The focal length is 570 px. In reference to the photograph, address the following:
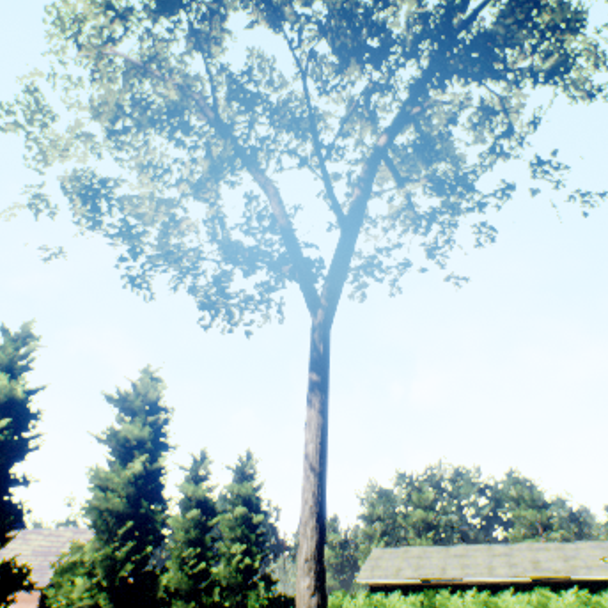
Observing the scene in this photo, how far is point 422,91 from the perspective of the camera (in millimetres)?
14599

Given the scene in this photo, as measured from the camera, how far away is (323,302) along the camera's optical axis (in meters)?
13.9

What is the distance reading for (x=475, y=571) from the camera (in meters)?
37.4

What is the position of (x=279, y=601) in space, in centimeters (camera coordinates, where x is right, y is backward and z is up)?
(-152, -3769, -1881)

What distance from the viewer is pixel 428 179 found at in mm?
17086

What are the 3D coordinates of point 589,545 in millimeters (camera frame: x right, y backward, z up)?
(19810, -39880, -16478)

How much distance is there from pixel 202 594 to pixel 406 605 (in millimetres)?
12128

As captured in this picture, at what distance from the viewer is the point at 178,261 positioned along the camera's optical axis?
47.0ft

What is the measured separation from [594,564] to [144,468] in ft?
92.6

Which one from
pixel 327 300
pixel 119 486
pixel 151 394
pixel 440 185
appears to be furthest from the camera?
pixel 151 394

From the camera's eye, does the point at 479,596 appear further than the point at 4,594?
Yes

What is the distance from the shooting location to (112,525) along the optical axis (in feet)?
96.1

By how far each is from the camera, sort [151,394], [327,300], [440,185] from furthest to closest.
[151,394]
[440,185]
[327,300]

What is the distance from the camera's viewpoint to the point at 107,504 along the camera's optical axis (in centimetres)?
2806

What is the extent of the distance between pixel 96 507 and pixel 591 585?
96.4 feet

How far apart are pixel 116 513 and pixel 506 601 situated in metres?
22.6

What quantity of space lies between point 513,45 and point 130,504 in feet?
85.9

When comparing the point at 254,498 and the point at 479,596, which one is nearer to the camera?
the point at 479,596

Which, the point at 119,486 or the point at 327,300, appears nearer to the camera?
the point at 327,300

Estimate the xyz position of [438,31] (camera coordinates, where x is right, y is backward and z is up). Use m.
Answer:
(3.33, -13.43, 6.77)

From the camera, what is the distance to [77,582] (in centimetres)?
2589

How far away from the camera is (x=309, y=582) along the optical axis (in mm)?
11532

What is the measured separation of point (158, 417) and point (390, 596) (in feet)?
59.1
